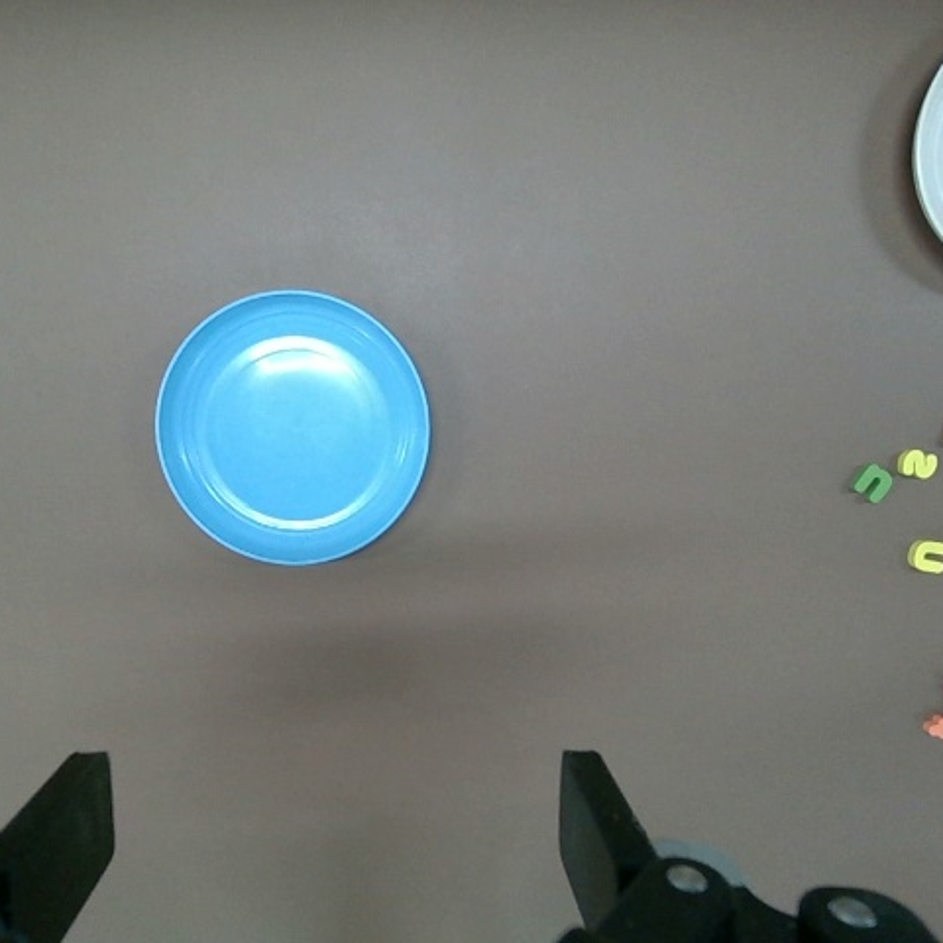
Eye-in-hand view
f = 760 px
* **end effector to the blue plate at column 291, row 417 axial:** 404 mm
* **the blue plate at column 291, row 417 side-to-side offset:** 61 mm left
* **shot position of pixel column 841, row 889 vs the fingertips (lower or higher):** lower
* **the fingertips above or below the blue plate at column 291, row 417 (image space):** below
